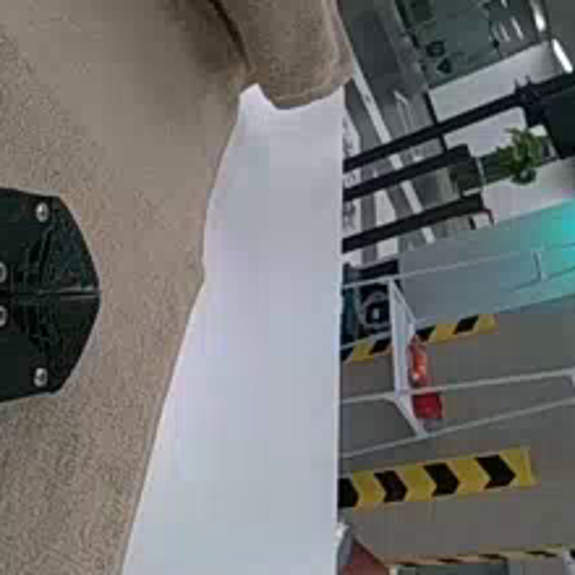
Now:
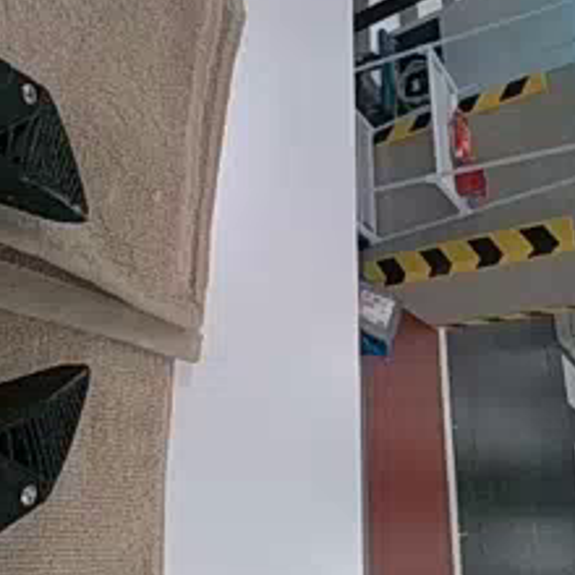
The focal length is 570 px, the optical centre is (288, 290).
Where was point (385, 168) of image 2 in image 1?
[345, 384]
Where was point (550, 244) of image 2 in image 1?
[506, 476]
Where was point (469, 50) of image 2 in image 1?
[425, 286]
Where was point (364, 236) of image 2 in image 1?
hidden
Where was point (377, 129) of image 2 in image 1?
[342, 347]
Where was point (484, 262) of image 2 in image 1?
[440, 491]
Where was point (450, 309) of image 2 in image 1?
[403, 545]
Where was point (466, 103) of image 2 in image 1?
[423, 332]
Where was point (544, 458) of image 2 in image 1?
out of view
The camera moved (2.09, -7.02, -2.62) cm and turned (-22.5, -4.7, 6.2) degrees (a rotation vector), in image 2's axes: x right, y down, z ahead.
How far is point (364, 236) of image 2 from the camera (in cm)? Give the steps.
In image 1: hidden, so can't triangulate
Depth by eye ~ 229.4 cm
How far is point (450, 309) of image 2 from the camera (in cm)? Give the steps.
In image 1: (403, 545)
Lens distortion: small
With the camera's turn undone = (403, 545) rotated by (22.5, 4.7, -6.2) degrees = (455, 294)
Parallax in y = 294 - 309 = -15 px
Pixels from centre = 294 - 290 = 4 px
Depth = (focal length * move down - pixels from centre * move ahead) / parallax = (570 * (-7.02) - 4 * (-2.62)) / (-15) = (-4001.4 - (-10.48)) / (-15) = -3990.92 / (-15) = 266.1 cm
